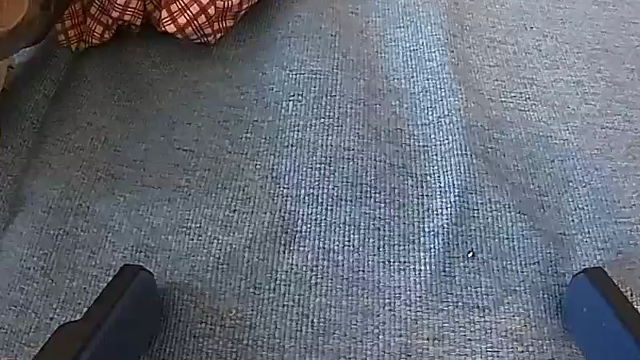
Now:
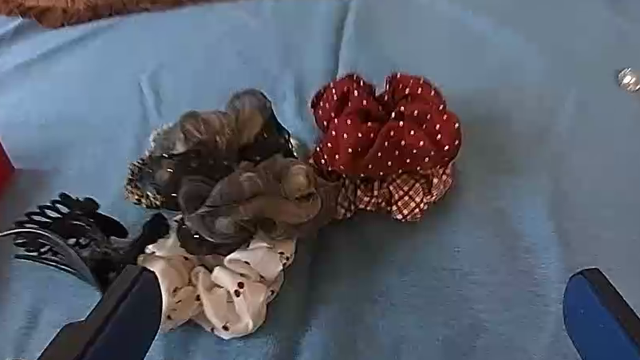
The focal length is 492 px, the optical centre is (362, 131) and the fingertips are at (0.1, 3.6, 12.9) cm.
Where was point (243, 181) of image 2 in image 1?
out of view
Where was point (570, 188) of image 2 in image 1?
[474, 6]
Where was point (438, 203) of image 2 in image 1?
[250, 16]
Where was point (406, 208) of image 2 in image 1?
[184, 15]
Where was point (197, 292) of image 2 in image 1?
out of view
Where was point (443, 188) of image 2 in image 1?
out of view
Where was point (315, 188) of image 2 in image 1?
out of view
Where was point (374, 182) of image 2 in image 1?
out of view
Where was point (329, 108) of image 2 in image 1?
out of view
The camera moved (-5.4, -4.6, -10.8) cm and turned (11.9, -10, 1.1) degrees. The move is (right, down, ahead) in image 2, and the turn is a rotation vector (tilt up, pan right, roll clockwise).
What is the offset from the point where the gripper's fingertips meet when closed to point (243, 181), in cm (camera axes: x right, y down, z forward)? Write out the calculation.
Same point in image 1: out of view, so can't triangulate
Estimated depth ≈ 21.7 cm
Right of the camera ≈ -5.4 cm
Down from the camera ≈ 2.3 cm
Offset = (right, down, depth) - fingertips = (-5.4, 2.3, 21.7) - (0.1, 3.6, 12.9) = (-5.5, -1.3, 8.8) cm
Between the fingers? no
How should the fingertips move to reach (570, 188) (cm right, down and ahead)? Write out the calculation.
Same point in image 1: (474, 6)
Lens distortion: too large to triangulate
Estimated depth ≈ 28.3 cm
Right of the camera ≈ 12.8 cm
Down from the camera ≈ 3.5 cm
Offset = (right, down, depth) - fingertips = (12.8, 3.5, 28.3) - (0.1, 3.6, 12.9) = (12.7, -0.1, 15.4) cm
Between the fingers? no
